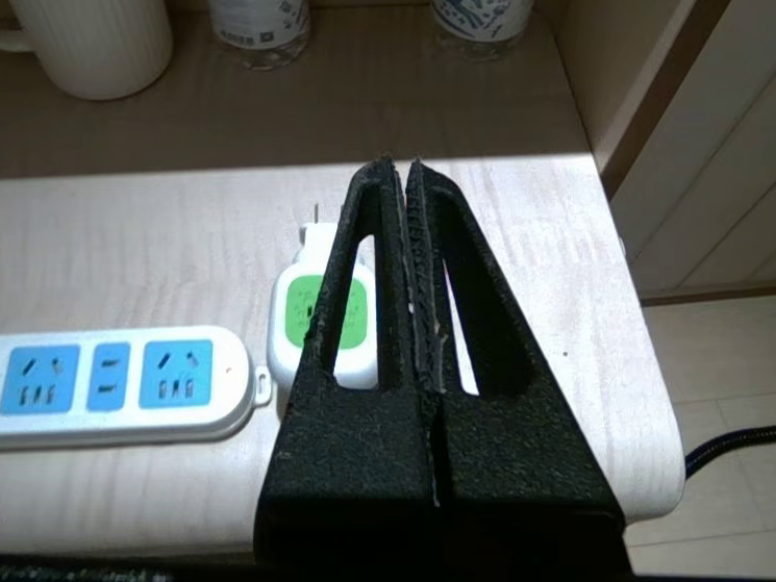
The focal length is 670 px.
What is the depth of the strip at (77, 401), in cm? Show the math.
Actual span ≈ 5.7 cm
Edges: (74, 332), (79, 445)
Span in pixels = sqrt((79 - 74)^2 + (445 - 332)^2) = 113 px
Depth = focal length * actual span / span in pixels = 670 * 5.7 / 113 = 33.8 cm
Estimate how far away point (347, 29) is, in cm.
50.4
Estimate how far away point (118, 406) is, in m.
0.33
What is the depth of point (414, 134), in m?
0.45
